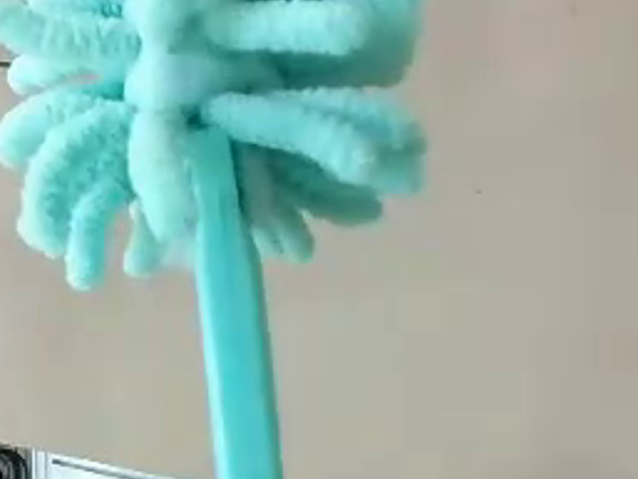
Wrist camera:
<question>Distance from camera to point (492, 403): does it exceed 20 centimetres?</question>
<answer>yes</answer>
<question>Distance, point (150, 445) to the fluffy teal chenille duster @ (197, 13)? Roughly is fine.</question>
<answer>62 centimetres</answer>
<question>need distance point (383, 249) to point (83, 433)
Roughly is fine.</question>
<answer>38 centimetres</answer>
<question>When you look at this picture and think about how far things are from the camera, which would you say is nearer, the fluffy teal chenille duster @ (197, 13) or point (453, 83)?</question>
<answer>the fluffy teal chenille duster @ (197, 13)</answer>
